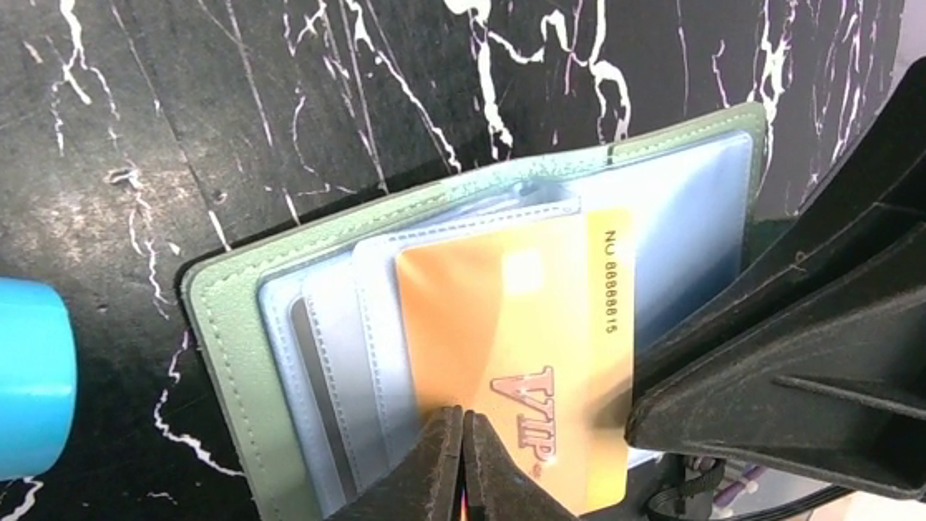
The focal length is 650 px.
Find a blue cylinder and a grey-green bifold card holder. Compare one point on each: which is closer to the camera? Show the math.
Blue cylinder: pixel (10, 332), depth ≈ 7.2 cm
Grey-green bifold card holder: pixel (677, 193), depth ≈ 16.1 cm
Depths: 7.2 < 16.1
Closer: blue cylinder
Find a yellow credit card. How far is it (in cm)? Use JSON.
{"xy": [516, 312], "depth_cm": 14.1}
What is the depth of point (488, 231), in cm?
13.2
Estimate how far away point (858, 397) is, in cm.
15.5
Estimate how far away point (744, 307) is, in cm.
16.3
